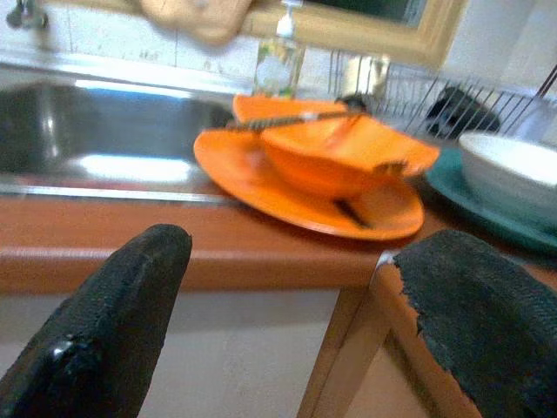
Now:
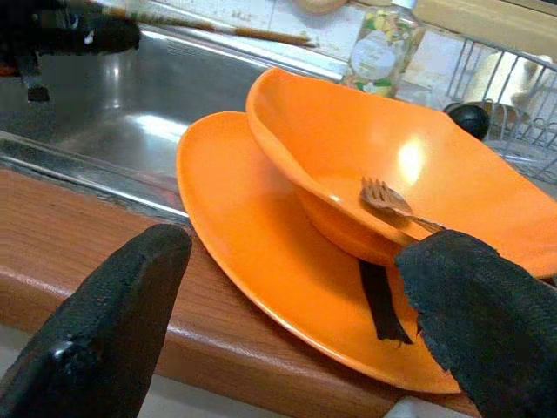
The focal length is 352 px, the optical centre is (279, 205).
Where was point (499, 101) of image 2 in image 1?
[367, 91]
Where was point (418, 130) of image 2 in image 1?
[334, 118]
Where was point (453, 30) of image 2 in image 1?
[320, 44]
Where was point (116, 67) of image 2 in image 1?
[48, 118]
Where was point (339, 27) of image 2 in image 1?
[235, 54]
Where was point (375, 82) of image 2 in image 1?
[280, 91]
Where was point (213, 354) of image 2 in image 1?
[286, 258]
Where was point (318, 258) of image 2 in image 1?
[312, 202]
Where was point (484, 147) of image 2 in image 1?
[374, 121]
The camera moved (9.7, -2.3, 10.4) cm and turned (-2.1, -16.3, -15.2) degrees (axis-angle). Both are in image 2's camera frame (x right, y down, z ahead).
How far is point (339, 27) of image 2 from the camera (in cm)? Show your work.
Same point in image 1: (235, 54)
Lens distortion: small
Corrected for the turn = (235, 54) rotated by (2.1, 16.3, 15.2) degrees = (380, 42)
Disparity in x = 380 - 339 = 41 px
Pixels from centre = 380 - 279 = 101 px
Depth = (focal length · move right - pixels from centre · move ahead) / disparity = (352 · 9.7 - 101 · 10.4) / 41 = (3414.4 - 1050.4) / 41 = 2364 / 41 = 57.7 cm
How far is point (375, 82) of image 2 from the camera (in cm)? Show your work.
Same point in image 1: (280, 91)
Lens distortion: small
Corrected for the turn = (280, 91) rotated by (2.1, 16.3, 15.2) degrees = (417, 88)
Disparity in x = 417 - 375 = 42 px
Pixels from centre = 417 - 279 = 138 px
Depth = (focal length · move right - pixels from centre · move ahead) / disparity = (352 · 9.7 - 138 · 10.4) / 42 = (3414.4 - 1435.2) / 42 = 1979.2 / 42 = 47.1 cm
